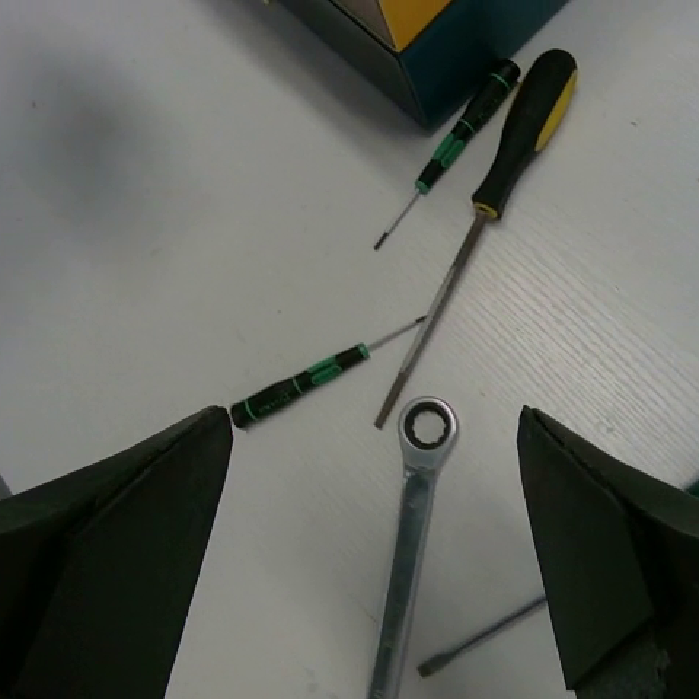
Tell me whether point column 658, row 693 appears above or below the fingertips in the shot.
In the shot, point column 658, row 693 is below the fingertips.

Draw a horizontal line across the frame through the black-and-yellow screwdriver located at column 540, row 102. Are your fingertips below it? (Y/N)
Y.

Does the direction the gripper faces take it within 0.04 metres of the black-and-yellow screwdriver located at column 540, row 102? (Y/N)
N

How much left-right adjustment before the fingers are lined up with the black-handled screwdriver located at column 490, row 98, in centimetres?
Probably 6.4 centimetres to the right.

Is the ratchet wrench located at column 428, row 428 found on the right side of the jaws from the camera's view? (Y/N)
Y

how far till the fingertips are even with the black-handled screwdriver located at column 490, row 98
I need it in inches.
Roughly 11.0 inches ahead of the tips.

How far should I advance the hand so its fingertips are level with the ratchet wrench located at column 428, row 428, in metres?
0.107 metres along the approach axis.

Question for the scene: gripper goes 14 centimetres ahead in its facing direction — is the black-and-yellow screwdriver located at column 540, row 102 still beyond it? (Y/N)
Y

